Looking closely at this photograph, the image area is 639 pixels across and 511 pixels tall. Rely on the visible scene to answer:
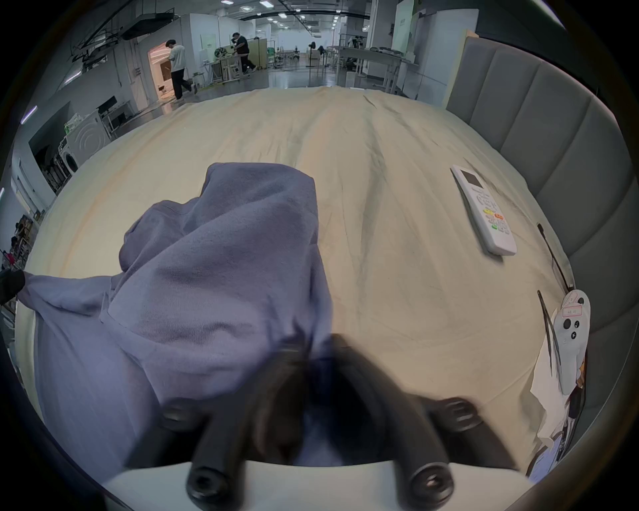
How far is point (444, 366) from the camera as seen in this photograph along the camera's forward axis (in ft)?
0.32

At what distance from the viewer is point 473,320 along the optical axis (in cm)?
11.1

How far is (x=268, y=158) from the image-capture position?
0.638 feet

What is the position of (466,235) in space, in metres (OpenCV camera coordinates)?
(0.147, -0.020, 0.152)

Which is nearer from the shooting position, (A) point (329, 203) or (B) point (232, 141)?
(A) point (329, 203)

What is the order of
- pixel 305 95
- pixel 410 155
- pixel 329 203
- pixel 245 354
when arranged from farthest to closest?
pixel 305 95 > pixel 410 155 > pixel 329 203 > pixel 245 354

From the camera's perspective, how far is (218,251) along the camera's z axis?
0.10 m

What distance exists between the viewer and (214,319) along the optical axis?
9.5cm

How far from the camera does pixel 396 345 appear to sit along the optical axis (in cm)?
10.5

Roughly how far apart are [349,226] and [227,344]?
12.1cm

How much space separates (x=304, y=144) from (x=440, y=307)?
229mm

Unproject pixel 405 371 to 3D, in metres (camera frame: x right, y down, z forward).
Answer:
(0.054, 0.072, 0.096)

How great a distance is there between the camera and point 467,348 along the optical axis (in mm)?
101

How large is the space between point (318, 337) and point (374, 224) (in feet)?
0.33

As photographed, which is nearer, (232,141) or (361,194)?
(361,194)

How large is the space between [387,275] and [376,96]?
553 millimetres

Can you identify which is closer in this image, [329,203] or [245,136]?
[329,203]

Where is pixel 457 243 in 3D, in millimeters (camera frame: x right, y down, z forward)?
(128, -11, 146)

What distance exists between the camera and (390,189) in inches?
6.87

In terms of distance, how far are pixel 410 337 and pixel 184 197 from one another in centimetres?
24.0

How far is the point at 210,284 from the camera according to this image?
101mm

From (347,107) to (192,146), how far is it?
30.4 cm

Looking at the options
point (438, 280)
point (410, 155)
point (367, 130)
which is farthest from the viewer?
point (367, 130)
